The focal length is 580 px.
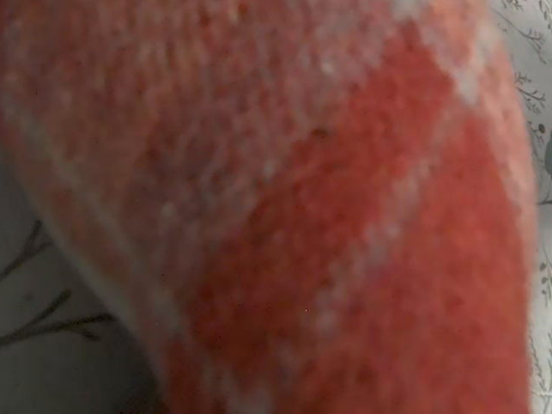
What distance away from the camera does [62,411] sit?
5.01 inches

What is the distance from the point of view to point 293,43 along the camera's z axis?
2.33 inches

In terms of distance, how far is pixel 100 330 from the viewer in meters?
0.134

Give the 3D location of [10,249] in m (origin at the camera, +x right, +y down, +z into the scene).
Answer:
(-0.051, 0.007, 0.124)

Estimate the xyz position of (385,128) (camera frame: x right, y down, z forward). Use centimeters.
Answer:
(1.2, -0.8, 6.0)

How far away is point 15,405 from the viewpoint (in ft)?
0.400

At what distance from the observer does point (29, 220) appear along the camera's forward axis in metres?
0.127

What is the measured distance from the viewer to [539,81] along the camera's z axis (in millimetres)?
322

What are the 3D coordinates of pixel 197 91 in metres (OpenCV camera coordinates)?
(-0.008, -0.012, 0.061)

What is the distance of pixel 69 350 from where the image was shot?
0.425 ft

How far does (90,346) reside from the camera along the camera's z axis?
0.132m

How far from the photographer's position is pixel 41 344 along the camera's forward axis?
0.126 metres
